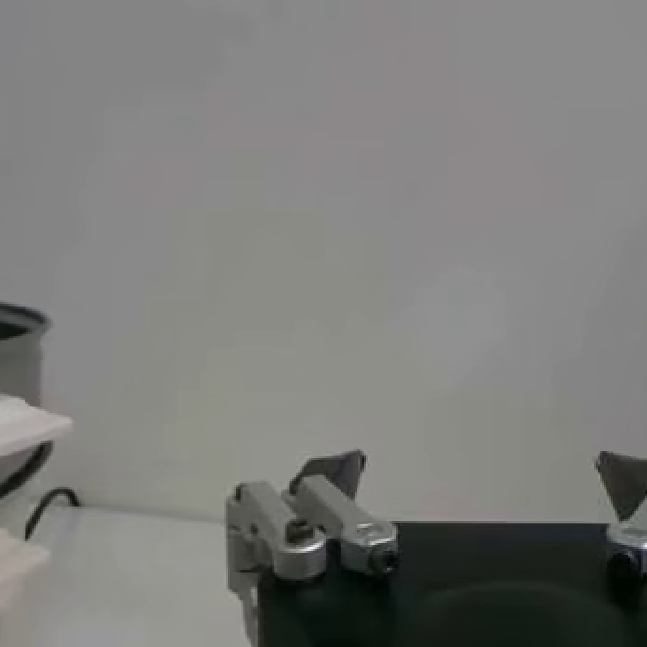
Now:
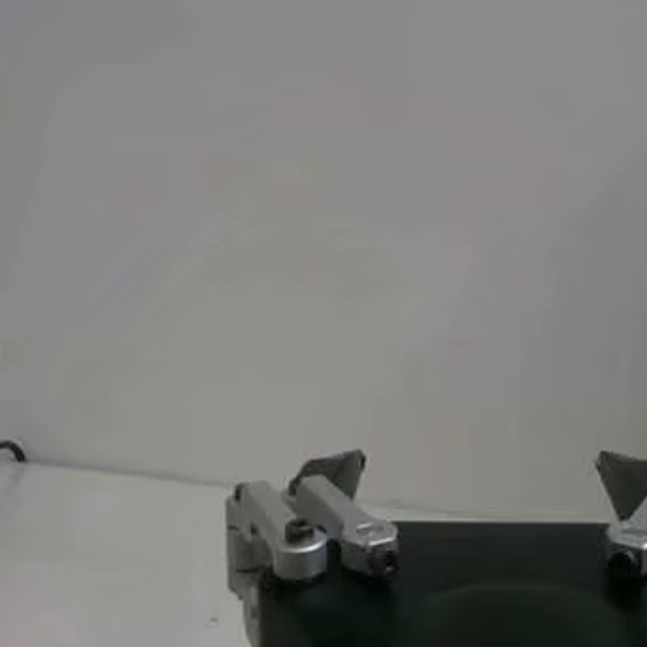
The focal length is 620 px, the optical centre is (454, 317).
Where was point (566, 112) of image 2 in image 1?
[610, 144]
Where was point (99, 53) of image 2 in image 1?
[145, 105]
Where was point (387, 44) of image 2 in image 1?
[427, 84]
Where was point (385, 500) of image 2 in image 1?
hidden
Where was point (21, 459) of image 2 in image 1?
[76, 504]
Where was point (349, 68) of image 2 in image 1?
[391, 110]
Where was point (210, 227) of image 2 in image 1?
[256, 271]
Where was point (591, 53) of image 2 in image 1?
[633, 85]
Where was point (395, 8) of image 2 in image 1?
[434, 48]
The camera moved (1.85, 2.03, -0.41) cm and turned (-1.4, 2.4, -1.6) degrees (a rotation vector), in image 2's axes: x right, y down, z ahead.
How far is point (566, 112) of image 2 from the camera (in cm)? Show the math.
In image 1: (610, 144)
Lens distortion: small
Corrected for the turn = (610, 144) rotated by (1.4, -2.4, 1.6) degrees = (589, 133)
Parallax in x = 589 - 566 = 23 px
Pixels from centre = 589 - 454 = 135 px
Depth = (focal length * move right - pixels from centre * move ahead) / parallax = (620 * 1.85 - 135 * (-0.41)) / 23 = (1147 - (-55.35)) / 23 = 1202.35 / 23 = 52.3 cm
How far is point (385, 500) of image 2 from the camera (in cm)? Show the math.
In image 1: hidden, so can't triangulate
Estimated depth ≈ 57.8 cm
